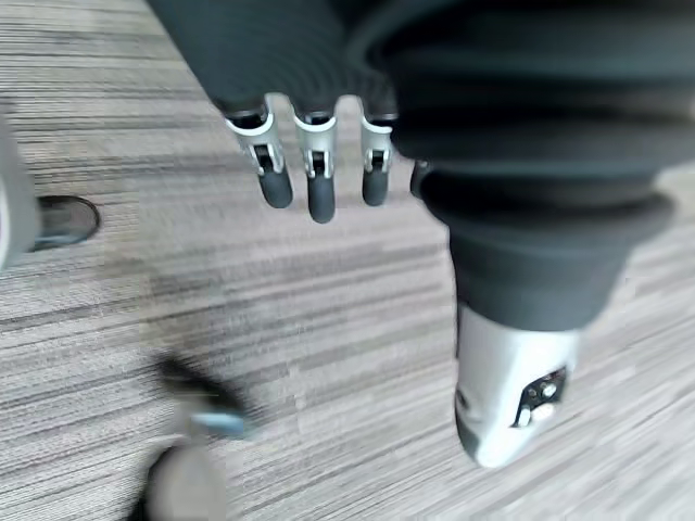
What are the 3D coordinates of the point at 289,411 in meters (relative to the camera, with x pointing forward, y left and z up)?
(0.566, 0.118, -0.246)

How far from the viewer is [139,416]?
475 millimetres

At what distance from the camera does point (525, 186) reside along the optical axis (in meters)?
0.098

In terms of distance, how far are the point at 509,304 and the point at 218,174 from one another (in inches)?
19.87

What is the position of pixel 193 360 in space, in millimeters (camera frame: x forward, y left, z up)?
(500, 250, -140)

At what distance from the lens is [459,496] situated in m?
0.742

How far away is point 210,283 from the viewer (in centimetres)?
50.5

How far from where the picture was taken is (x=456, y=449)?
729 millimetres

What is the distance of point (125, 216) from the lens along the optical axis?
1.505 ft

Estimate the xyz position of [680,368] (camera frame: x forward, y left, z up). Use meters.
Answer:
(1.106, -1.095, -0.338)

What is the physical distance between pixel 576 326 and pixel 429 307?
543mm

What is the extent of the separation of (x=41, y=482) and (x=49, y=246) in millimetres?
321

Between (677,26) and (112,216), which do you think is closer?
(677,26)

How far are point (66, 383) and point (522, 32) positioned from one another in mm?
606

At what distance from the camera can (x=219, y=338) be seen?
20.23 inches

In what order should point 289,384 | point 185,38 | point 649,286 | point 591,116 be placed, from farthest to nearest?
1. point 649,286
2. point 289,384
3. point 591,116
4. point 185,38

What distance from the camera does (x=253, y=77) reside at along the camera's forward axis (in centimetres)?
6.8

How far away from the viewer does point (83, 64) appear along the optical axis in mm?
433

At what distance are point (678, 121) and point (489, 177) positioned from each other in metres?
0.048

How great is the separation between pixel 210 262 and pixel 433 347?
460 mm

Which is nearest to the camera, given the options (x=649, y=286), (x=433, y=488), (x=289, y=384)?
(x=289, y=384)

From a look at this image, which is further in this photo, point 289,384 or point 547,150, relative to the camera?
point 289,384

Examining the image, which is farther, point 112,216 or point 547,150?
point 112,216
